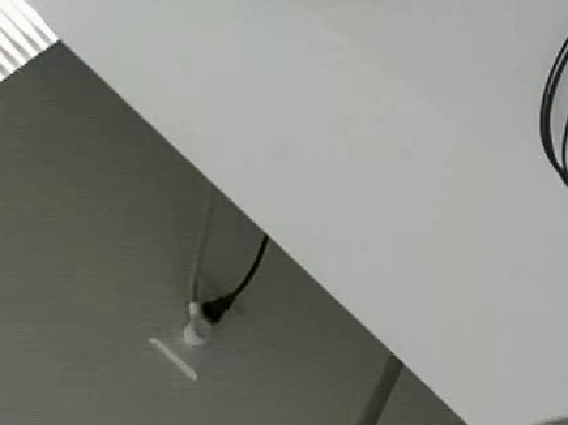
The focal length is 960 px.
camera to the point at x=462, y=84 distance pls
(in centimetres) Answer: 54.8 cm.
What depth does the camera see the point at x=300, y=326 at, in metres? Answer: 1.200 m.
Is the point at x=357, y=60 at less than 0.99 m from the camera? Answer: Yes.
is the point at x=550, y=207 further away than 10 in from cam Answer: Yes.
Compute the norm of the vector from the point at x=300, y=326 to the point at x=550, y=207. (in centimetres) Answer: 66.3 cm.
